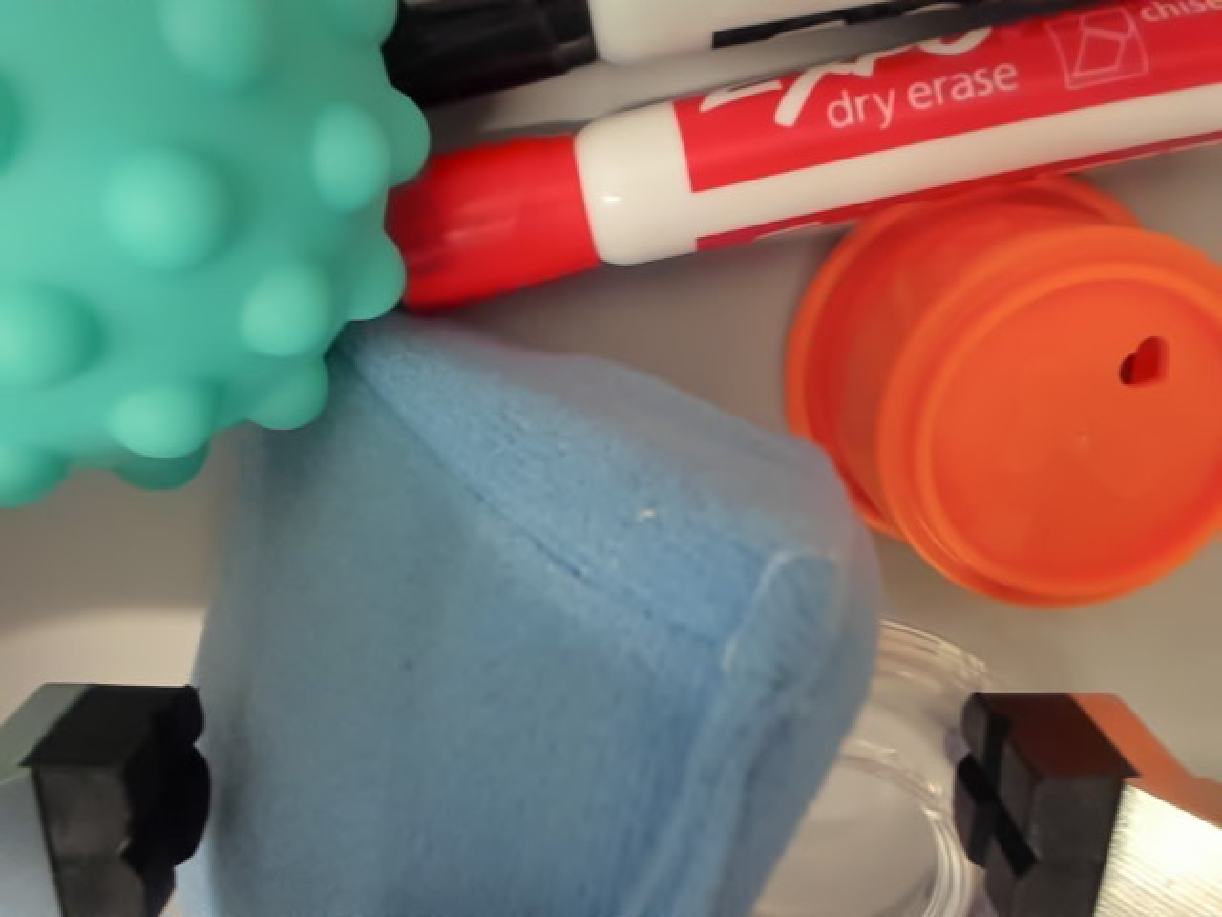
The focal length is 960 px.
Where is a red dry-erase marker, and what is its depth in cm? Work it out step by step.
Position in the image: (1117, 81)
Edges: (796, 73), (829, 222)
Size in pixels = √((829 − 796)² + (222 − 73)²) = 153 px
True size ≈ 1.6 cm
Distance = focal length × true size / size in pixels = 960 × 1.6 / 153 = 10.0 cm
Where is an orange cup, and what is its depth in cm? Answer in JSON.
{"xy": [1003, 371], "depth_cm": 9.7}
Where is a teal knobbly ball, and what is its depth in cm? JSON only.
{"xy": [205, 151], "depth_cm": 7.2}
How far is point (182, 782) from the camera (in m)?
0.104
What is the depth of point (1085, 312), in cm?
9.5
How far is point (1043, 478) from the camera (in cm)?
10.1
